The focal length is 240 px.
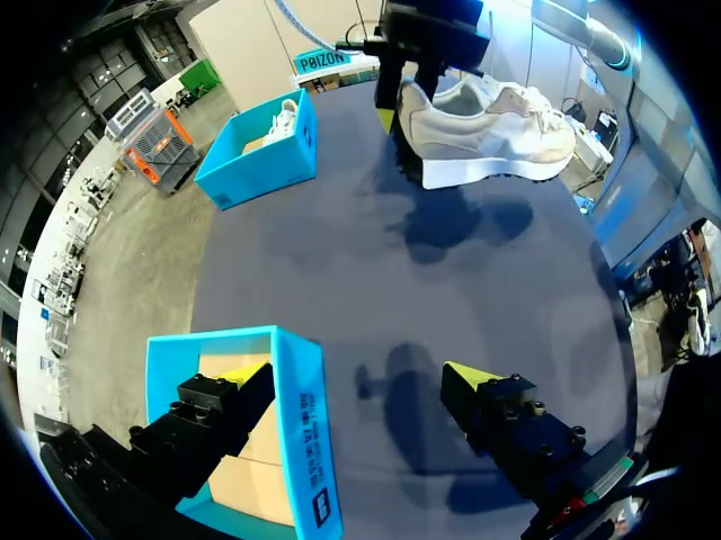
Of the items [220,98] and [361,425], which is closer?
[361,425]

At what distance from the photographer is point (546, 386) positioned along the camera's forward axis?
0.873ft

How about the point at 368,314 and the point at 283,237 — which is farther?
the point at 283,237

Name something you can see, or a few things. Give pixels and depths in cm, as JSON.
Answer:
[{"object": "shoebox", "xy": [295, 417], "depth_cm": 23.8}]

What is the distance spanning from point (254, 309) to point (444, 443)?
416 mm

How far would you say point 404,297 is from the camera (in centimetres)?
38.7

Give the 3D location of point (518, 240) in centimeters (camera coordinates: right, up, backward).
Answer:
(31.0, 6.9, -38.2)

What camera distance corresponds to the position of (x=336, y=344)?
0.377 meters

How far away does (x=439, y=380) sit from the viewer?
1.049 ft

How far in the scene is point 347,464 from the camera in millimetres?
287

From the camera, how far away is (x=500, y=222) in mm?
406

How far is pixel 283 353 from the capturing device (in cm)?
25.5

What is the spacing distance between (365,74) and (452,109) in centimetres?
194.0

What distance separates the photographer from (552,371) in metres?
0.273

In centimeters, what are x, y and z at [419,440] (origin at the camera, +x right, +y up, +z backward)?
(9.1, -24.6, -28.5)

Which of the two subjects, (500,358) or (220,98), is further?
(220,98)

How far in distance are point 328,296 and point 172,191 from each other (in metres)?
3.433

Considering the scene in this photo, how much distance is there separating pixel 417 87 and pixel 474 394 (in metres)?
0.242
